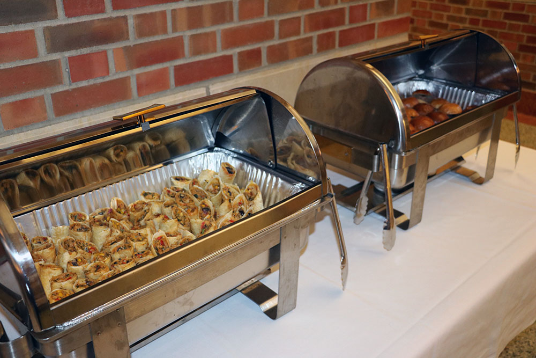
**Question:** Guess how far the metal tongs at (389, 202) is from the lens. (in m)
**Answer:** Maybe 1.50 metres.

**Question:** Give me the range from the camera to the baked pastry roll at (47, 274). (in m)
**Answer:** Roughly 1.17 metres.

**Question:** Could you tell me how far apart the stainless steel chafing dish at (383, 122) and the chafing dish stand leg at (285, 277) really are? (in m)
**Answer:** It comes to 0.41 metres.

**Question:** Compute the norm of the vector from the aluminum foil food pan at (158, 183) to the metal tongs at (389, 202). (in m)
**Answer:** Close to 0.46 metres.

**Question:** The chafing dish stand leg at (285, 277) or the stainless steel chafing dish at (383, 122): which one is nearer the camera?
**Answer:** It looks like the chafing dish stand leg is nearer.

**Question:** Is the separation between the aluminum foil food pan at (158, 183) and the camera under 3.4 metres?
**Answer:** Yep.

